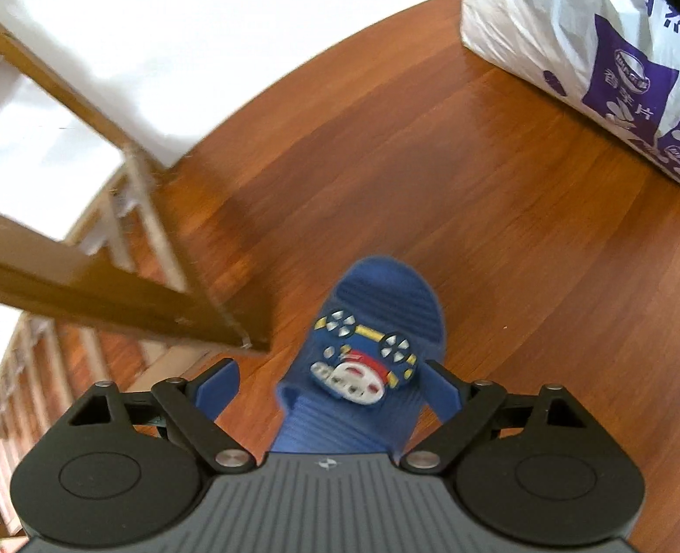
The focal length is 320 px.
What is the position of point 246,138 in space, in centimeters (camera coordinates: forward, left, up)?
(28.9, 9.1, 13.6)

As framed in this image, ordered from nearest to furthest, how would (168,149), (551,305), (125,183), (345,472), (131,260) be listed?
(345,472)
(551,305)
(131,260)
(125,183)
(168,149)

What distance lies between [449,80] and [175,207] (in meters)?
0.291

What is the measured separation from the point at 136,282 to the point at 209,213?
167 millimetres

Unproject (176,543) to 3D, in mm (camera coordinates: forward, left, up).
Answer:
(31, 24, -39)

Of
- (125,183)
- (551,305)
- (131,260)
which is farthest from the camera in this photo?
(125,183)

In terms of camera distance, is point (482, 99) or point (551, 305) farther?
point (482, 99)

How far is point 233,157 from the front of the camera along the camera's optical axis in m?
0.285

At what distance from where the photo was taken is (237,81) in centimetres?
27.9

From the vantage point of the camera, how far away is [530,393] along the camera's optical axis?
168mm

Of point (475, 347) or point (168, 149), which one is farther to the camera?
point (168, 149)

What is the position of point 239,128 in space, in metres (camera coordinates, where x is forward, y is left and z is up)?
(0.296, 0.100, 0.152)

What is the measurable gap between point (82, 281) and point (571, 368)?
0.835 ft

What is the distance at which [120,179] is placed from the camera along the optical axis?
9.73 inches

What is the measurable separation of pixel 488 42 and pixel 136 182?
13.32 inches

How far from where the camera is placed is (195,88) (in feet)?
0.839

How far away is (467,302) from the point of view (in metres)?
0.196

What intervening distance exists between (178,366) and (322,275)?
0.114 metres

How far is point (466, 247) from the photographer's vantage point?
20.7 centimetres

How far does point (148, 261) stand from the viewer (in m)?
0.272

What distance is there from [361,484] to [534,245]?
0.204 metres

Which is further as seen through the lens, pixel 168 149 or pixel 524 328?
pixel 168 149

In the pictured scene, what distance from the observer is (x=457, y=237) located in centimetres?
21.0
